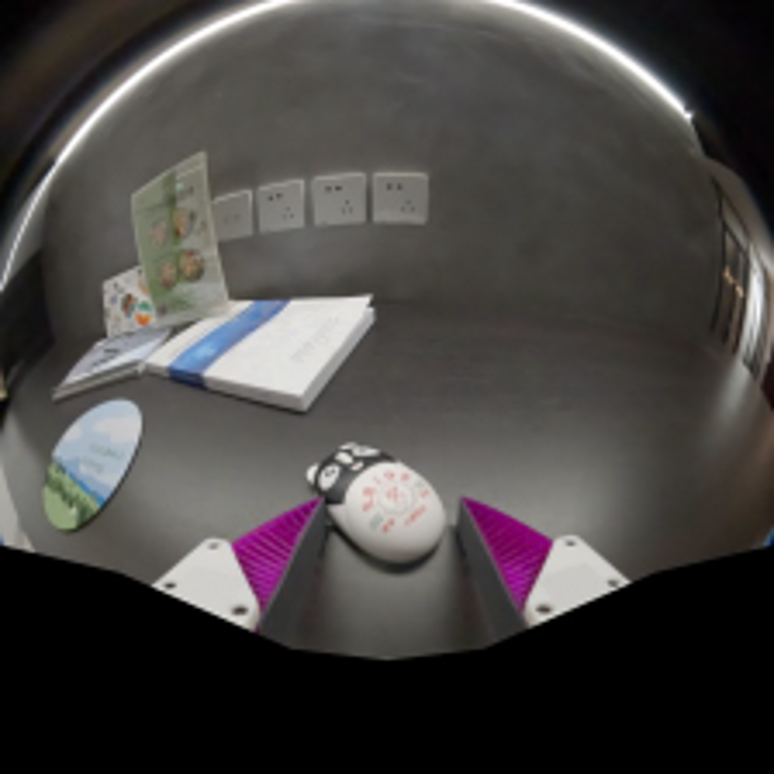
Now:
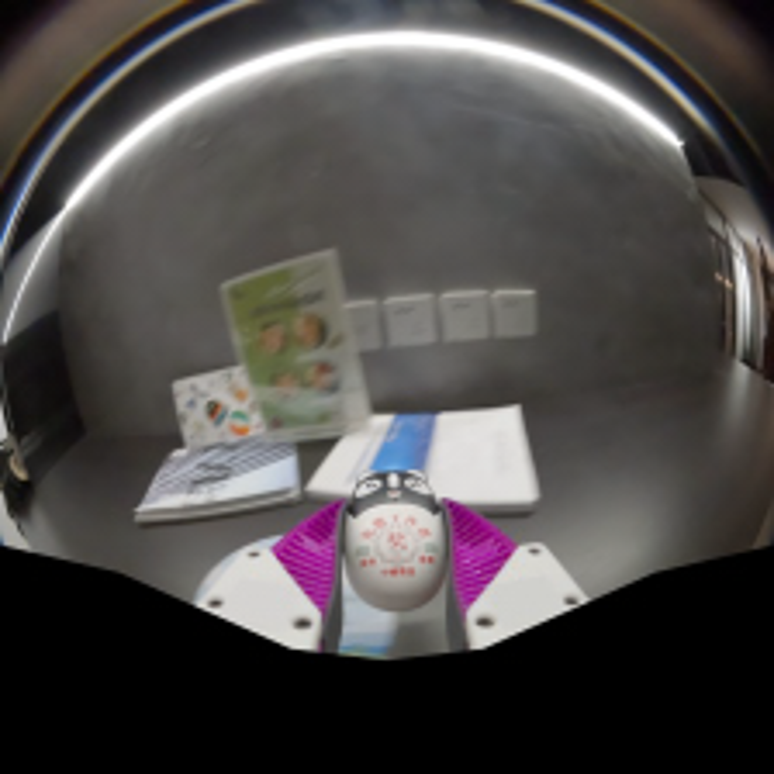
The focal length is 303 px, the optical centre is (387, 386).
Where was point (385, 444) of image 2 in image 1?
[225, 324]
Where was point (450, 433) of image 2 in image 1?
[285, 317]
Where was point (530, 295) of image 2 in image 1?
[418, 179]
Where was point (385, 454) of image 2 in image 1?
[217, 333]
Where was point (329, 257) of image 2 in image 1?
[203, 156]
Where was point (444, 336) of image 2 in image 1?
[313, 220]
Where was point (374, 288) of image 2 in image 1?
[254, 179]
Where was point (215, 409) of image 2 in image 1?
[128, 302]
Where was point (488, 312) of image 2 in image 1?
[366, 195]
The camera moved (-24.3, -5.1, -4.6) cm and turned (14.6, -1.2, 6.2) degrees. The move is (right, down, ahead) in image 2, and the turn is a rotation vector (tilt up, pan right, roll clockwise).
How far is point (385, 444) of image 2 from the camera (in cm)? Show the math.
Match in image 1: (225, 324)
Lens distortion: too large to triangulate
Estimated depth ≈ 47.2 cm
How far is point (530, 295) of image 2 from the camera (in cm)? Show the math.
Match in image 1: (418, 179)
Lens distortion: too large to triangulate
Estimated depth ≈ 51.9 cm
